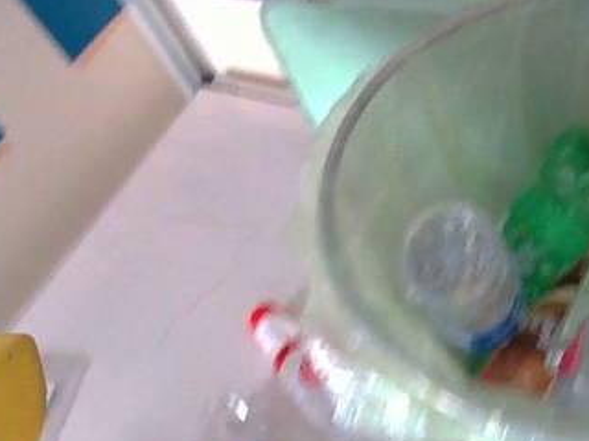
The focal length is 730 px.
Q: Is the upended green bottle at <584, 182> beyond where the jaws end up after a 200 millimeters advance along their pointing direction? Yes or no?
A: Yes.
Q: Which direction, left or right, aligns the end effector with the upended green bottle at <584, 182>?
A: right
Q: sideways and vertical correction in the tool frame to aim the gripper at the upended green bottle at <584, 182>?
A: Right by 159 millimeters; down by 171 millimeters.
